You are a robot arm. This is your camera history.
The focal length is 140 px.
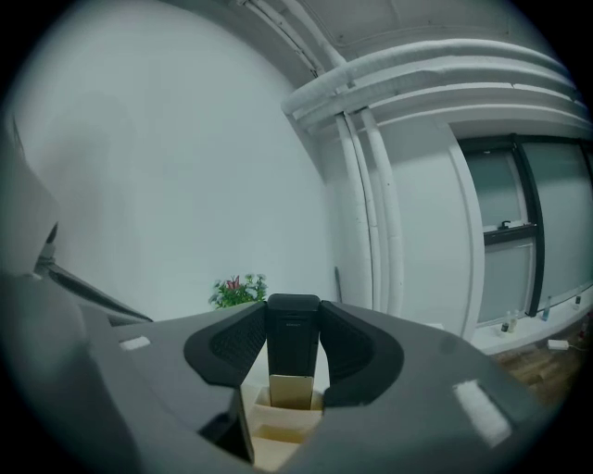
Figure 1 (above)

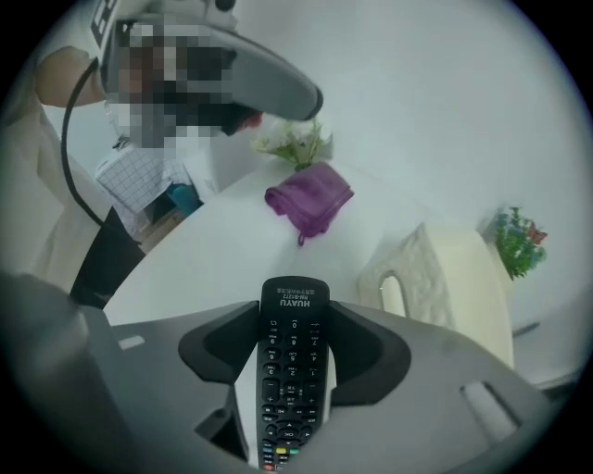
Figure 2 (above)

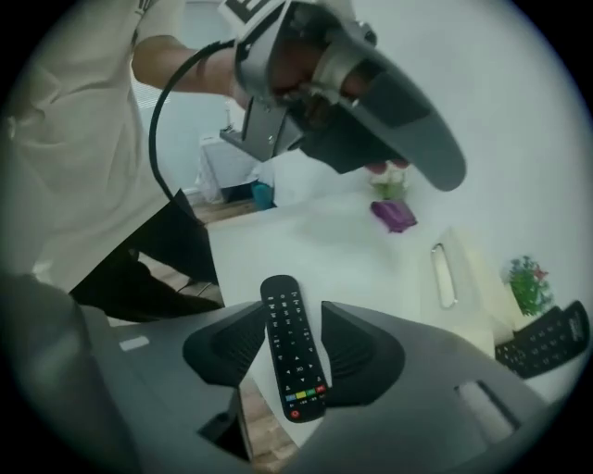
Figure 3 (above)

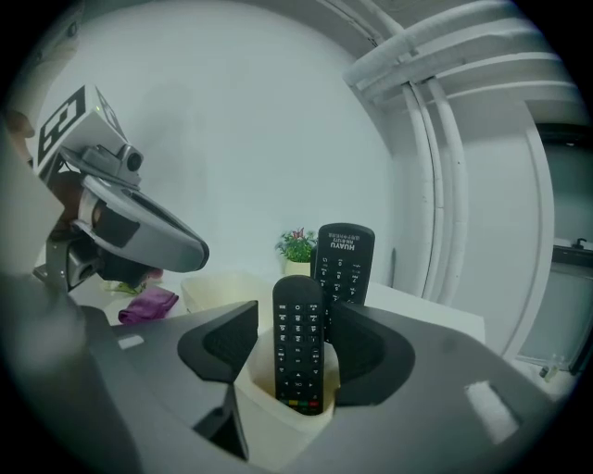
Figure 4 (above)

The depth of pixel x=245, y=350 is 7.0 centimeters.
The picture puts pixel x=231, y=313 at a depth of 6.8 centimeters.
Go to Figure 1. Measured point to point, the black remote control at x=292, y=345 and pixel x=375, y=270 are 85.0 centimeters apart.
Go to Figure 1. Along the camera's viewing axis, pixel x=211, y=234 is 41.4 centimeters out.
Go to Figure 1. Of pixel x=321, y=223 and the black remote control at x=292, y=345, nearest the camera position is the black remote control at x=292, y=345.
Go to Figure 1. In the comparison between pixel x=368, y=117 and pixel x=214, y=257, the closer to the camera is pixel x=214, y=257.
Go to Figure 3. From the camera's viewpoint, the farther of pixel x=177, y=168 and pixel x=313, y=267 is pixel x=177, y=168.
